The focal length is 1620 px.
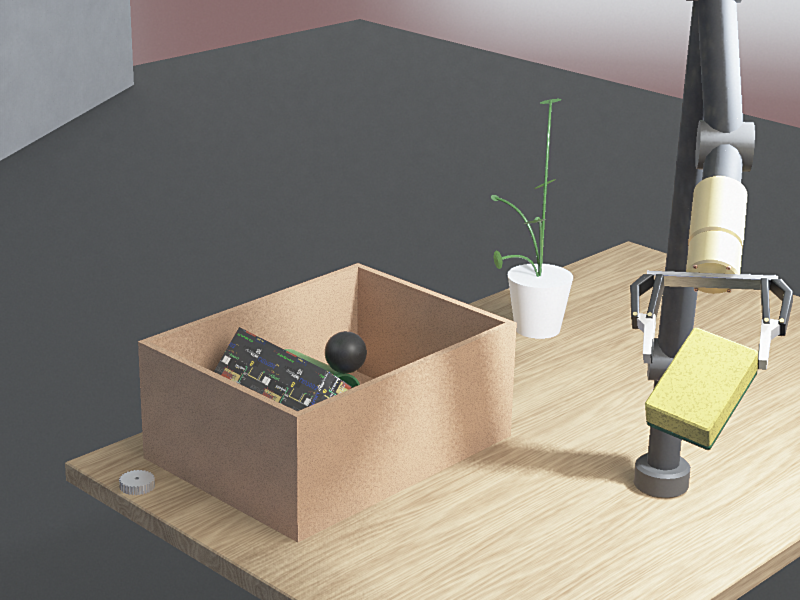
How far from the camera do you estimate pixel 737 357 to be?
160.1 centimetres

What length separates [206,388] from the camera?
2.014 meters

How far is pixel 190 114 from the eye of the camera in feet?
22.171

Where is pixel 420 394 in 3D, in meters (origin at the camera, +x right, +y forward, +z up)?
(0.026, 2.062, -0.120)

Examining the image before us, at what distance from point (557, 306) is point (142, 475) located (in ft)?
2.464

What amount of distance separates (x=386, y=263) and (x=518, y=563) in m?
3.334

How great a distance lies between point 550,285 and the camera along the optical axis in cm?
250.3

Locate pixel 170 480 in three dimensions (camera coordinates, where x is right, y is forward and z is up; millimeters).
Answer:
(-297, 2103, -234)

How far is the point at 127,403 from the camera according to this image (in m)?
4.271

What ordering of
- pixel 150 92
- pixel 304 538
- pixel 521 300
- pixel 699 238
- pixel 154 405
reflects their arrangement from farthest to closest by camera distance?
1. pixel 150 92
2. pixel 521 300
3. pixel 154 405
4. pixel 304 538
5. pixel 699 238

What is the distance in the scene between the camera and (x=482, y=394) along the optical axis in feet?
7.087

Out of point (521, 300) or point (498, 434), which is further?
point (521, 300)

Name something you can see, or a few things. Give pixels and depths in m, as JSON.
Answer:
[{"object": "ball", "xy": [345, 352], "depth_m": 2.140}]

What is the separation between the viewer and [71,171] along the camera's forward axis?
603.8 centimetres

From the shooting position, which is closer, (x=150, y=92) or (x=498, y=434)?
(x=498, y=434)

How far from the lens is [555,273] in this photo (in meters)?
2.549

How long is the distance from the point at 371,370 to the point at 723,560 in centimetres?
65.0

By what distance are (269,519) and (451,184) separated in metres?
4.061
